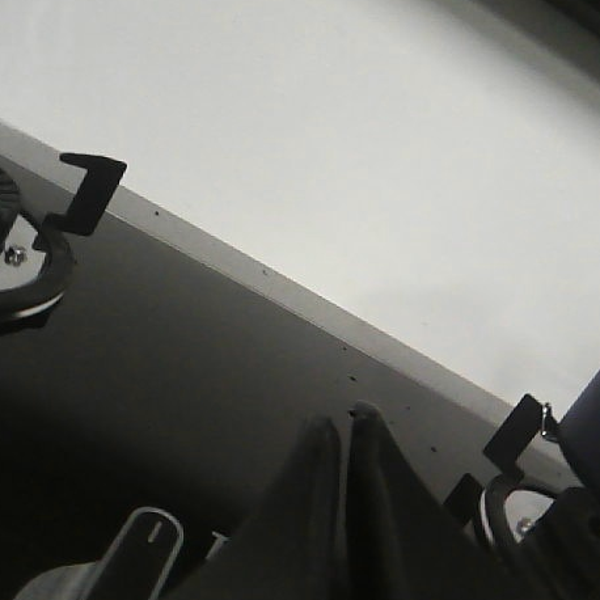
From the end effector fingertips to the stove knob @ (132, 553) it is 4.4 centimeters.
